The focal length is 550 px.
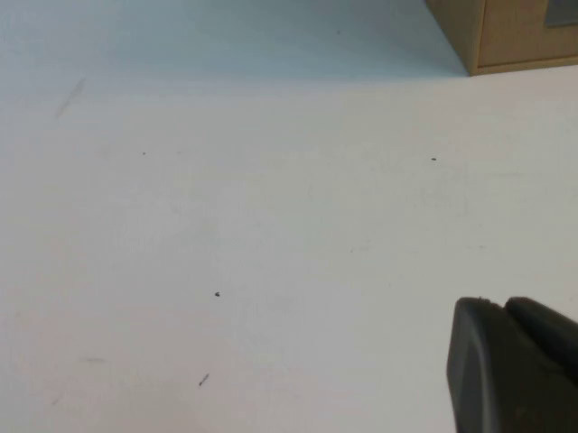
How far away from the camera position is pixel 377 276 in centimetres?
28.7

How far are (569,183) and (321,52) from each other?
24.5cm

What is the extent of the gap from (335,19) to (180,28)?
15.5 centimetres

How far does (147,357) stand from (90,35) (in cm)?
40.8

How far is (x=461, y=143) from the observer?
367 millimetres

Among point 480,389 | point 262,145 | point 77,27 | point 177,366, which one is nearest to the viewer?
point 480,389

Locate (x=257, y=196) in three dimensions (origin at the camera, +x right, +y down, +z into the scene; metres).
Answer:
(-0.016, -0.018, 0.345)

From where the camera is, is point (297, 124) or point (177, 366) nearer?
point (177, 366)

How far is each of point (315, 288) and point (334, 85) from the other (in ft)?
0.71

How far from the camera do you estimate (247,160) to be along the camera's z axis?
375 mm

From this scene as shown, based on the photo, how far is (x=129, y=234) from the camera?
0.33m

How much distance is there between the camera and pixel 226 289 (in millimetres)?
290

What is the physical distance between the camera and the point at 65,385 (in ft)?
0.83

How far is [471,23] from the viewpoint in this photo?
41.3 cm

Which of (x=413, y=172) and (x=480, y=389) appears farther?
(x=413, y=172)

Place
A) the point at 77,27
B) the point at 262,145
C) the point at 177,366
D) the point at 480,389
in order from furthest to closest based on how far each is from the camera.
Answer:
the point at 77,27, the point at 262,145, the point at 177,366, the point at 480,389

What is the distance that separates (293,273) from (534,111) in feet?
0.73

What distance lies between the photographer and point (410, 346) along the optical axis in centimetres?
25.3

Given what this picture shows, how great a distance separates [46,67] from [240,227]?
0.997 ft

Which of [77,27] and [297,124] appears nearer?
[297,124]

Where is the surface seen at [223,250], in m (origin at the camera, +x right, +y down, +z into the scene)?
(-0.034, 0.015, 0.311)

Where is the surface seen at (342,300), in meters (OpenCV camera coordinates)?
(0.030, 0.039, 0.276)

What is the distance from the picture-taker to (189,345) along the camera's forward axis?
0.869ft
